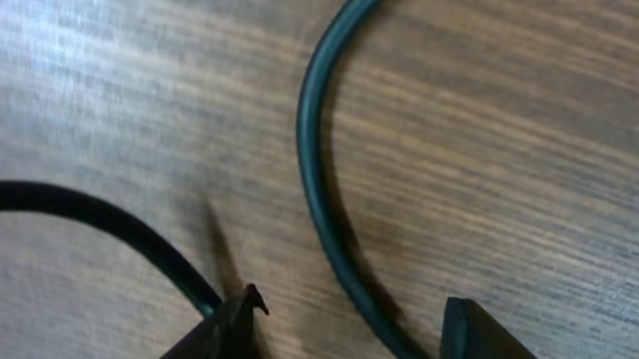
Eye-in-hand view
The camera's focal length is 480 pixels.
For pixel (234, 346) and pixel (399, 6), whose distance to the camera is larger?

Pixel (399, 6) is the more distant one.

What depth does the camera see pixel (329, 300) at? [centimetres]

Looks like 11.6 centimeters.

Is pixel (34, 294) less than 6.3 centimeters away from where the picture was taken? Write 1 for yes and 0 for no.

0

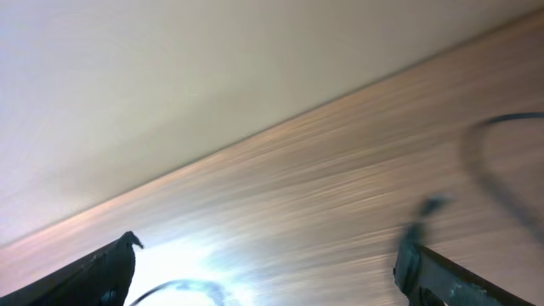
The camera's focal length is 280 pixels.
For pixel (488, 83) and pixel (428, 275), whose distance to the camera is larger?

Pixel (488, 83) is the more distant one.

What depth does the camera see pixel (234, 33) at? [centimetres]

Looks like 33.3 centimeters.

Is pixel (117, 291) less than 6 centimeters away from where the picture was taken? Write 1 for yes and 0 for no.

0

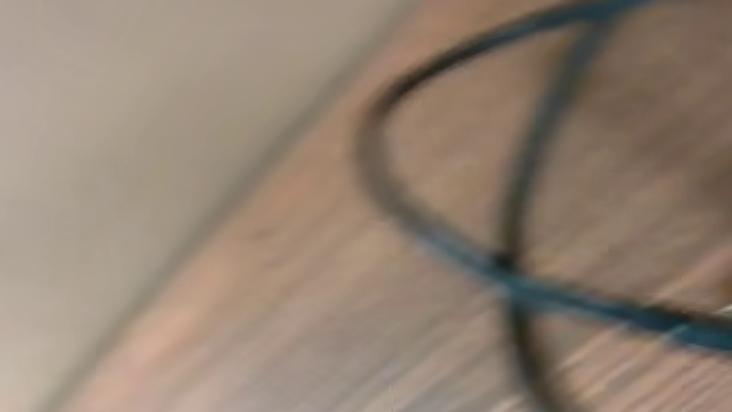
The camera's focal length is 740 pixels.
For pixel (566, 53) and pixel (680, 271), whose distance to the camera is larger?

Pixel (566, 53) is the more distant one.

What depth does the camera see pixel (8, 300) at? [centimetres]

Looks like 27.9 centimeters.

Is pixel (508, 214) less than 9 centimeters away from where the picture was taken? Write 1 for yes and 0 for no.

0

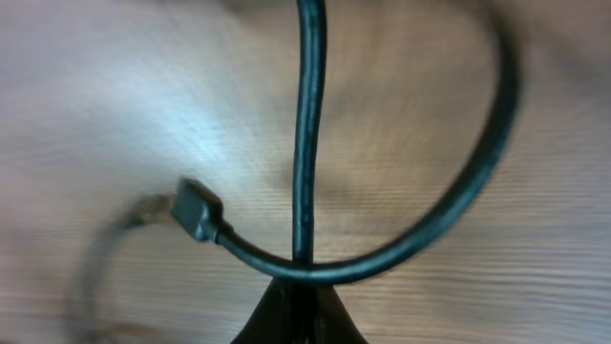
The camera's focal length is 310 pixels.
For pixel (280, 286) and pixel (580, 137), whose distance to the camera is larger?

Pixel (580, 137) is the more distant one.

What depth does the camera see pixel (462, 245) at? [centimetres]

Looks like 13.0 centimeters.

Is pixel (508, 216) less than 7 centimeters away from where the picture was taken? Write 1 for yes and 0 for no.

0

